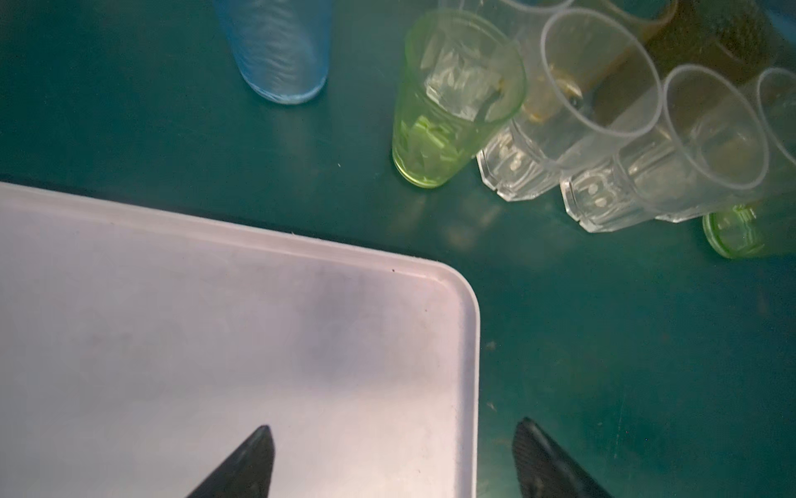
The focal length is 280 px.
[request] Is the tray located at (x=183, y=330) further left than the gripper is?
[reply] Yep
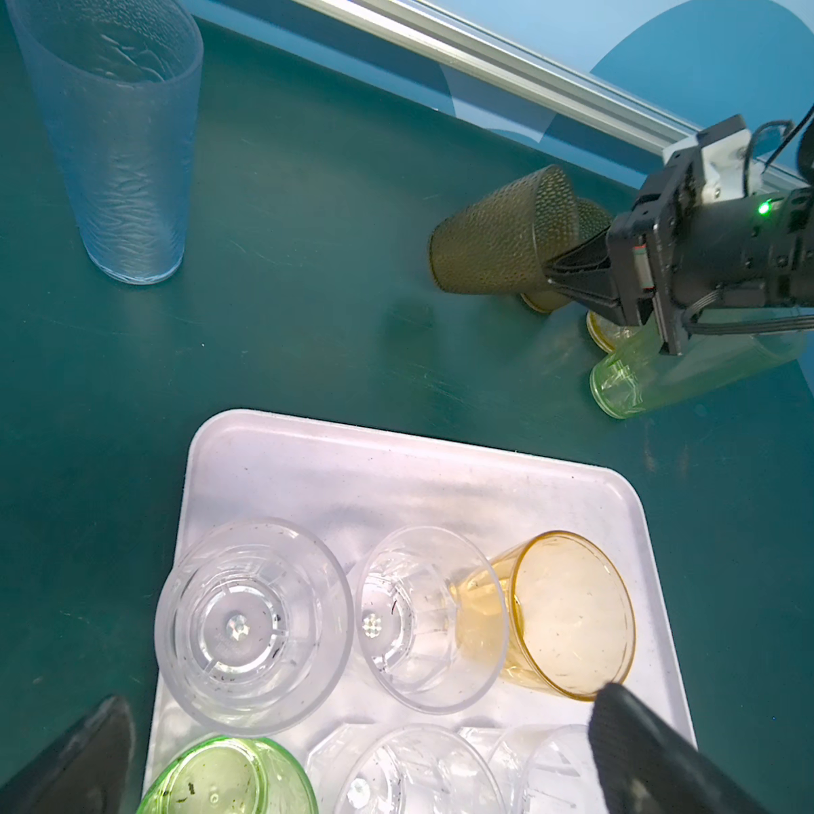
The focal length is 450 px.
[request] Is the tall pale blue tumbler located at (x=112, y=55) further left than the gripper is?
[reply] Yep
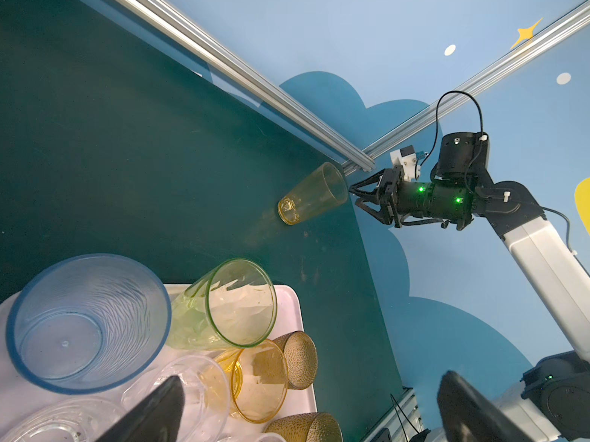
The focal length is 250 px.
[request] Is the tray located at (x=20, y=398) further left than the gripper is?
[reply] Yep
